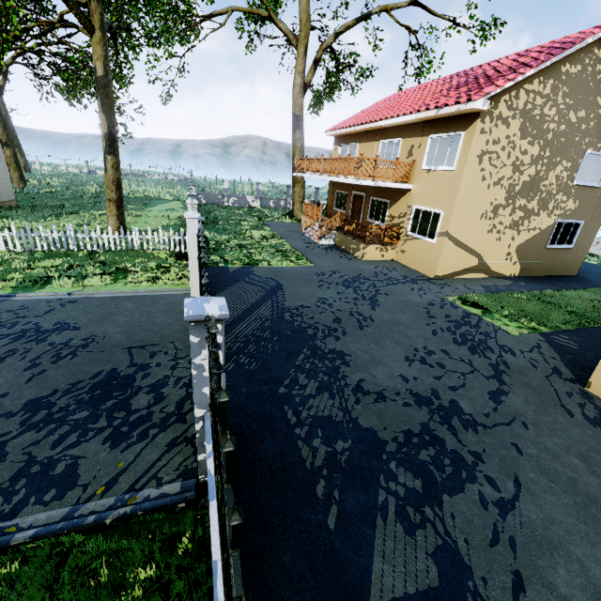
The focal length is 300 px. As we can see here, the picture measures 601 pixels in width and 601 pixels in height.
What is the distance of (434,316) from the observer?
9680mm

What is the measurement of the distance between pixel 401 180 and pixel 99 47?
45.9ft

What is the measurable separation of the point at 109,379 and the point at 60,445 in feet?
4.76

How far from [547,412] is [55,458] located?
27.4 feet

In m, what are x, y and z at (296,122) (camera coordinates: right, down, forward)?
(-0.33, -13.92, 23.50)

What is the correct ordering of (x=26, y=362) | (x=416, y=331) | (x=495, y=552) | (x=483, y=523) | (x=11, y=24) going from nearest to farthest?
(x=495, y=552) < (x=483, y=523) < (x=26, y=362) < (x=416, y=331) < (x=11, y=24)

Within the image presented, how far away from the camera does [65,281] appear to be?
31.1 feet

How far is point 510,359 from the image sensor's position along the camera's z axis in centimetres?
766

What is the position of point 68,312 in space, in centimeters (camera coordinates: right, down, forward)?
(-602, 30, 778)

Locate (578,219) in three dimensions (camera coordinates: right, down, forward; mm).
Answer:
(13920, -4061, 15023)

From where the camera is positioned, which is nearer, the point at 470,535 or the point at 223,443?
the point at 223,443

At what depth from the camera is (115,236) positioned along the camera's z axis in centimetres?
1205

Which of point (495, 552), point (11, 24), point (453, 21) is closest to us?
point (495, 552)

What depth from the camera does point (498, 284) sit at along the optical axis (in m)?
13.7

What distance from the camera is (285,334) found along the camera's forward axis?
7.79m

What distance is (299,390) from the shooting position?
5859 millimetres

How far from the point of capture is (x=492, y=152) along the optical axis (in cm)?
1188

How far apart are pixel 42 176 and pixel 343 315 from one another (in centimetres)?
4457

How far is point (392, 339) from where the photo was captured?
8062 millimetres

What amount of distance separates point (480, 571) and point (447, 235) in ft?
39.0

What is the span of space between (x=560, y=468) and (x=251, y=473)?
4802 millimetres

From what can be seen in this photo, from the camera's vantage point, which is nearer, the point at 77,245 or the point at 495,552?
the point at 495,552

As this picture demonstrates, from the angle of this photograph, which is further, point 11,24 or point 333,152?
point 333,152
